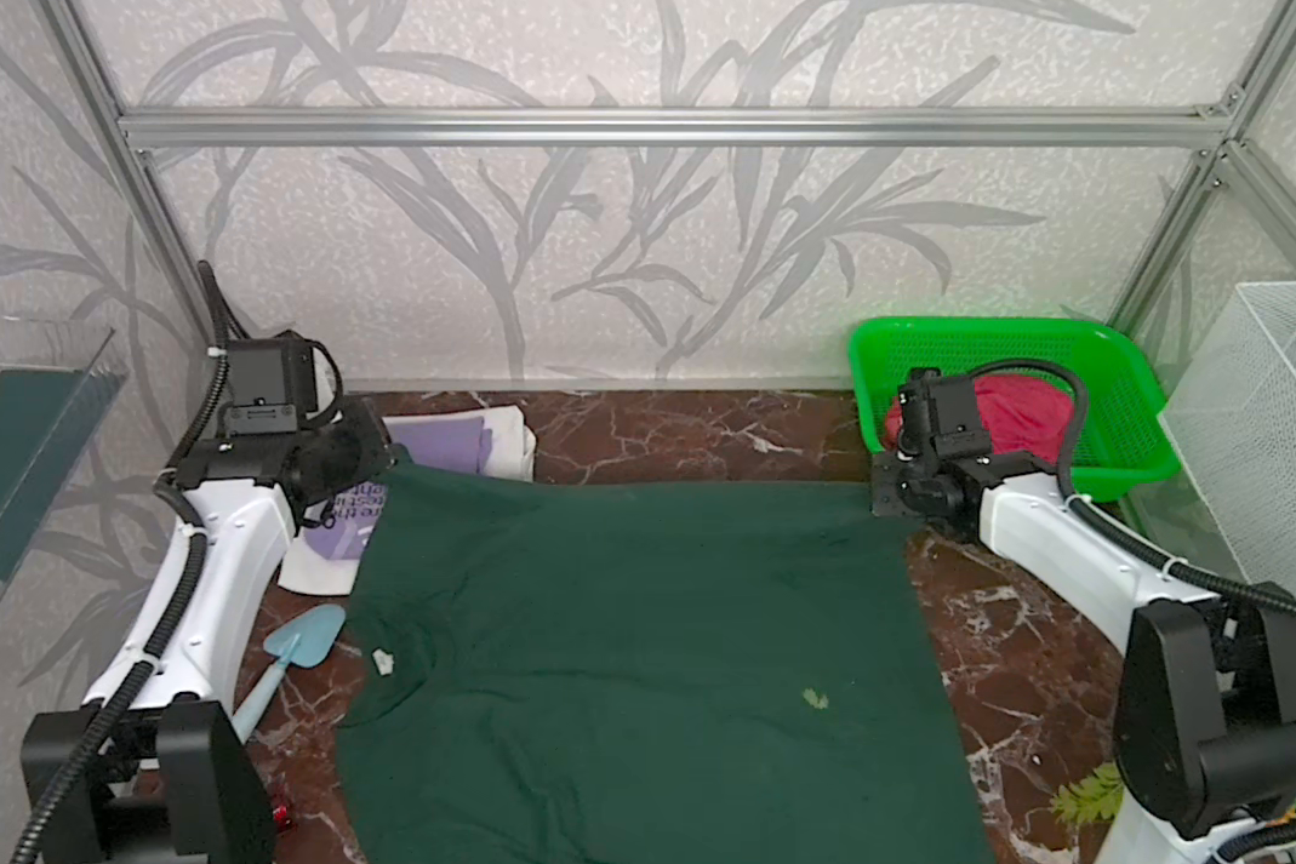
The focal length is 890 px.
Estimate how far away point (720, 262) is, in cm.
114.5
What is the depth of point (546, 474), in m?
1.150
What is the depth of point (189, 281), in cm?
110.1
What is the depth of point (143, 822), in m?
0.464
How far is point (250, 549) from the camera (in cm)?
56.0
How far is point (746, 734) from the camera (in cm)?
91.1
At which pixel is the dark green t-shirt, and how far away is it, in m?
(534, 767), 0.891 m
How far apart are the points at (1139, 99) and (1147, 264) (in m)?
0.221
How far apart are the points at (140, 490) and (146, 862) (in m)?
0.706
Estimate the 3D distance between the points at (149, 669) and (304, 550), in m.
0.570
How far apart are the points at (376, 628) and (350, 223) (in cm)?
48.6
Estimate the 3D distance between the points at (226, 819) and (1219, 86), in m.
1.143
